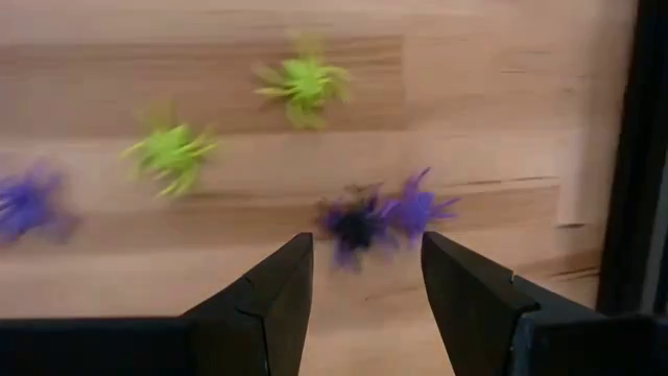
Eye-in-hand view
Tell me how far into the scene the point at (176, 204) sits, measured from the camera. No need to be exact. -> 13 cm.
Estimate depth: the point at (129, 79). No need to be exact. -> 12 cm.
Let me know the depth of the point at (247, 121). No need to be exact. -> 13 cm.
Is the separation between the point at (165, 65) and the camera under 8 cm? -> No.
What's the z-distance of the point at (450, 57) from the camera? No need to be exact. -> 13 cm.
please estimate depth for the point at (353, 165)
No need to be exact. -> 14 cm.
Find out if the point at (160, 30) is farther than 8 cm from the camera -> Yes.
